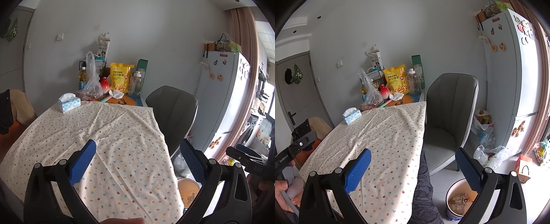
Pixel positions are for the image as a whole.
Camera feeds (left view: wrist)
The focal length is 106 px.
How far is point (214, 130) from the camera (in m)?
0.875
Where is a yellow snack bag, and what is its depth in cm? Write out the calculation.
Pixel: (120, 77)
Edge pixels: (118, 91), (122, 63)
Size in the image = sqrt((122 - 118)**2 + (91 - 63)**2) = 28 px
Physical size ~ 24.5 cm
Depth = focal length * physical size / size in the image = 106 * 24.5 / 28 = 92.8 cm
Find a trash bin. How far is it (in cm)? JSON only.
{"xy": [188, 191], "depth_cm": 54.5}
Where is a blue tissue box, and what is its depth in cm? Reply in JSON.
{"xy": [68, 104], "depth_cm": 52.1}
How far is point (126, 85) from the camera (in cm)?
95.1
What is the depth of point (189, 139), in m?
1.149
